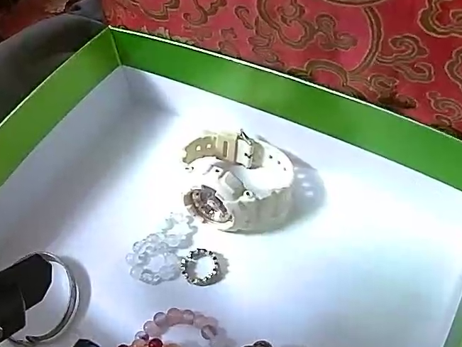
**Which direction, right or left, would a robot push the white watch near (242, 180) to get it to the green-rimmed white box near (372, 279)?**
Right

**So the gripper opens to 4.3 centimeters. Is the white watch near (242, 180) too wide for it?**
Yes

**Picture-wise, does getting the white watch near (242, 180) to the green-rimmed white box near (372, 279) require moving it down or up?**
Down

